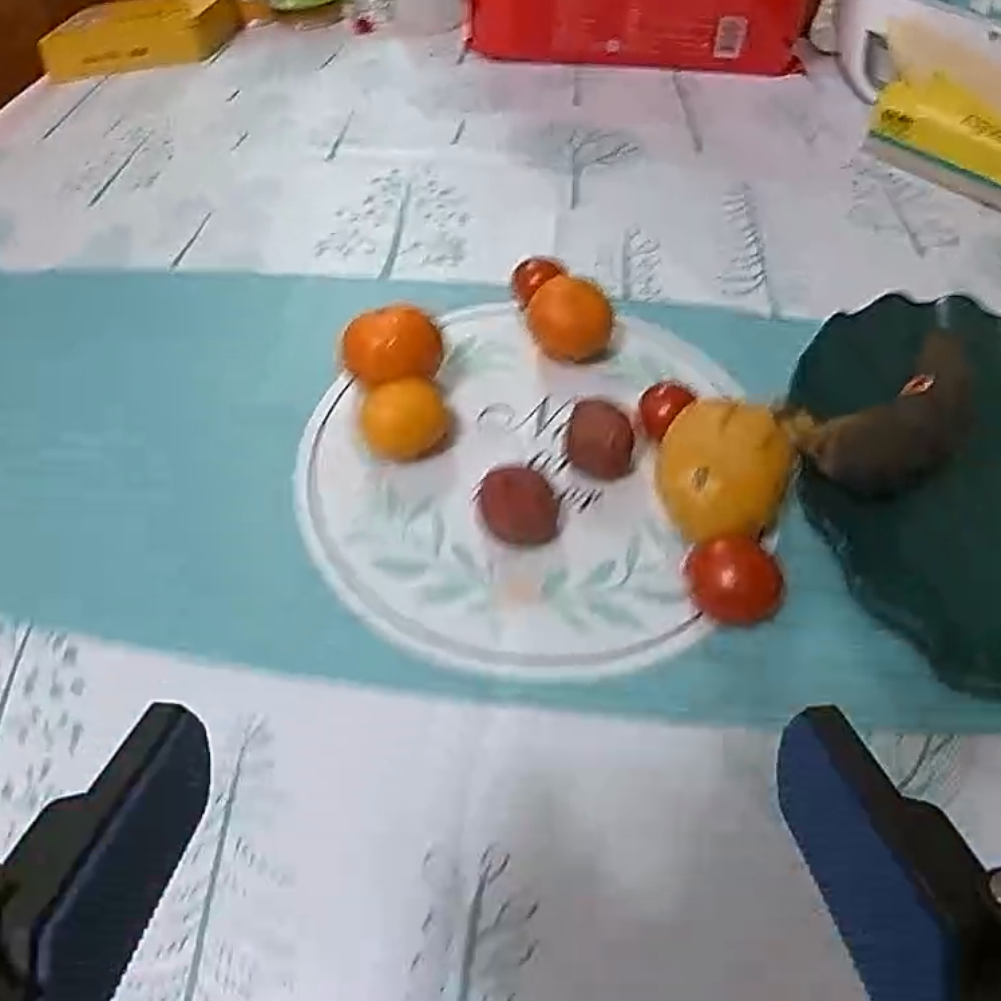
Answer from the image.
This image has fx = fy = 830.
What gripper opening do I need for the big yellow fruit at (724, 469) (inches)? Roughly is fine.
2 in or so.
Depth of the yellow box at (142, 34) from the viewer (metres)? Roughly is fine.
The depth is 0.63 m.
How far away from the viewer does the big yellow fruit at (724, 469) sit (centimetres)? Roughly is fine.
Somewhere near 29 cm.
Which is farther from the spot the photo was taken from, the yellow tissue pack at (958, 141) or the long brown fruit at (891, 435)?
That's the yellow tissue pack.
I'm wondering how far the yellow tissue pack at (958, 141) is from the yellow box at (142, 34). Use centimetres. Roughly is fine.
About 70 cm.
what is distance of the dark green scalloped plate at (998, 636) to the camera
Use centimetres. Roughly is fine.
Roughly 28 cm.
